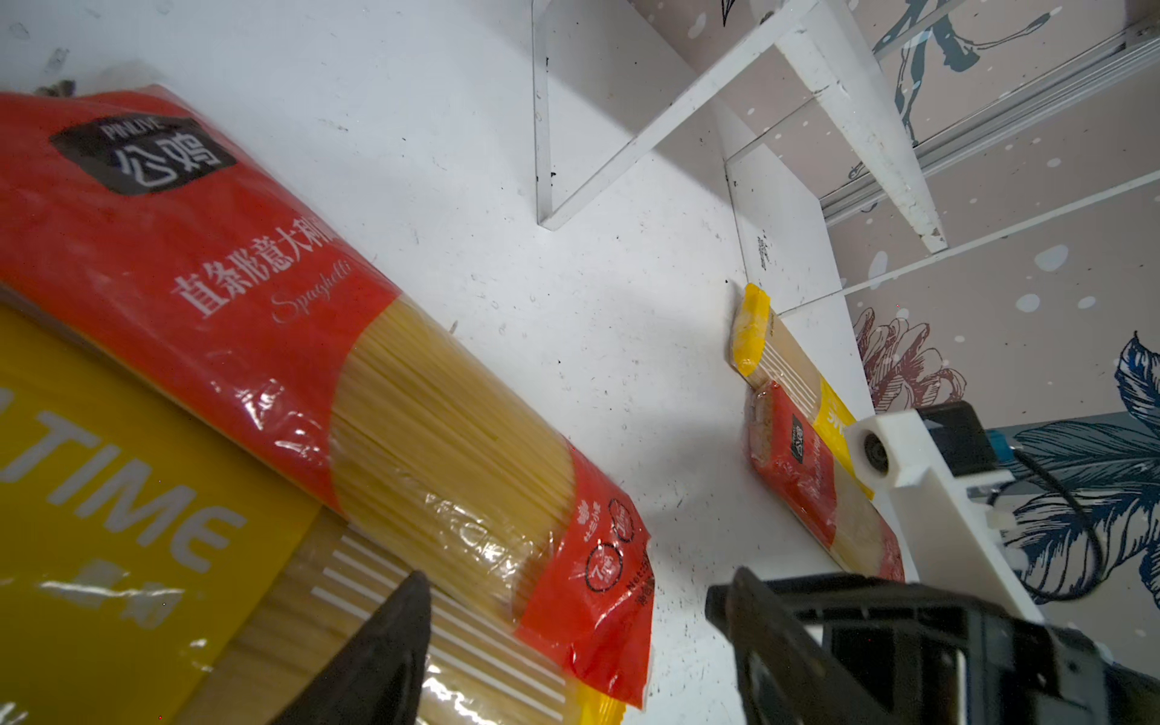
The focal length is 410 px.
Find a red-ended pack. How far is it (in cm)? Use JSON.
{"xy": [159, 245], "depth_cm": 11.7}
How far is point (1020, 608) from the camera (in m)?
0.152
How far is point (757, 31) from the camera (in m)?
0.156
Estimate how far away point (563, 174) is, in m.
0.300
